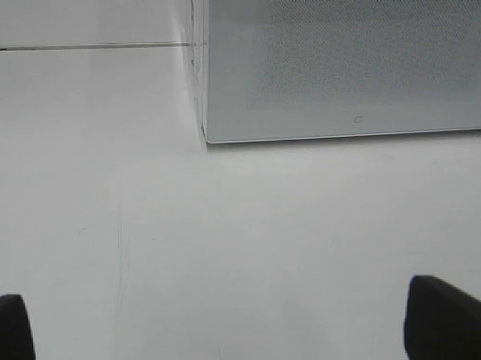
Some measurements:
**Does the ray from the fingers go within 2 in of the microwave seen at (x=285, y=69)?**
no

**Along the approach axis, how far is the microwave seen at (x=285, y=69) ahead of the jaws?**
Around 39.1 cm to go.

